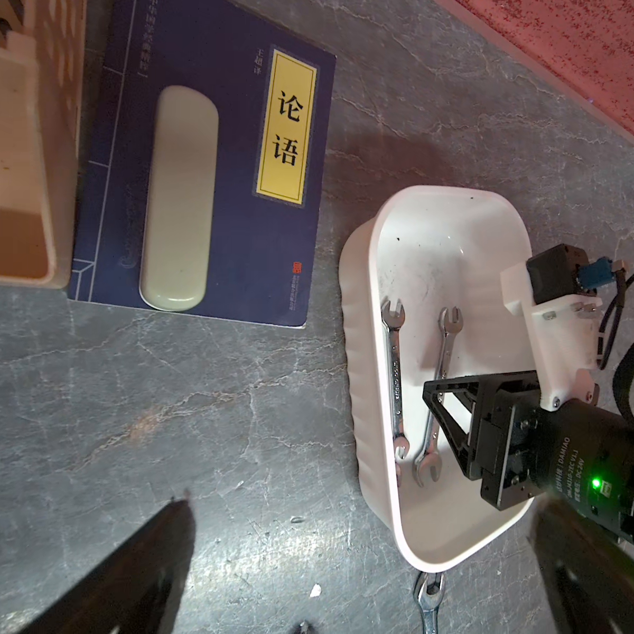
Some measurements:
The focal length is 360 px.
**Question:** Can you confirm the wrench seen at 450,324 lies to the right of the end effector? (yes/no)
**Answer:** Yes.

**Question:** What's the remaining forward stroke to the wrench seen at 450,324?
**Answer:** Roughly 0.228 m.

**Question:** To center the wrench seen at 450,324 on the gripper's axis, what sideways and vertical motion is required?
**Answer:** Right 0.081 m / down 0.069 m.

